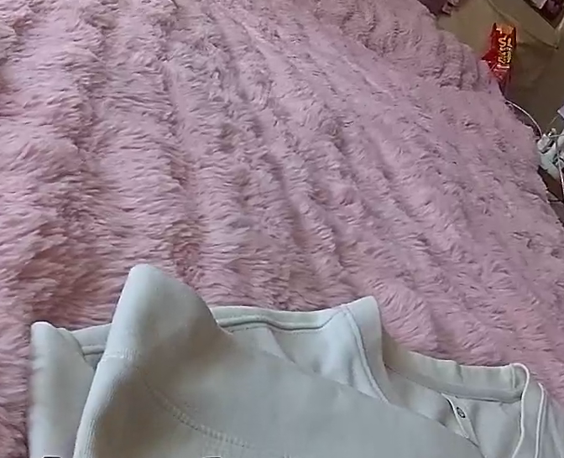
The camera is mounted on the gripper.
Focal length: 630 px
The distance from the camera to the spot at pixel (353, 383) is 32.1 cm.
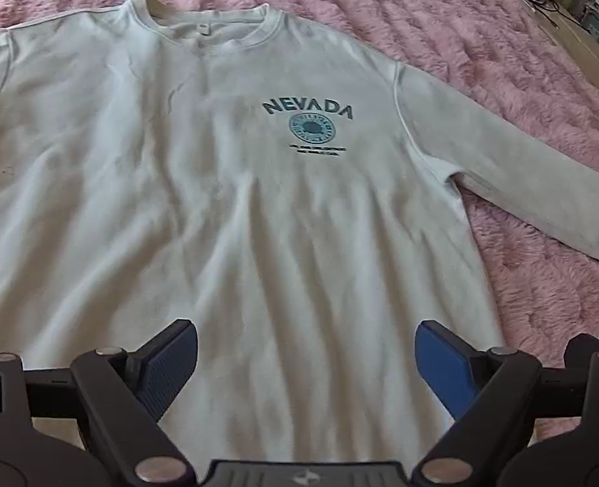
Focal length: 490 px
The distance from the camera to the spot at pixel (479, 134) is 55.8 cm.
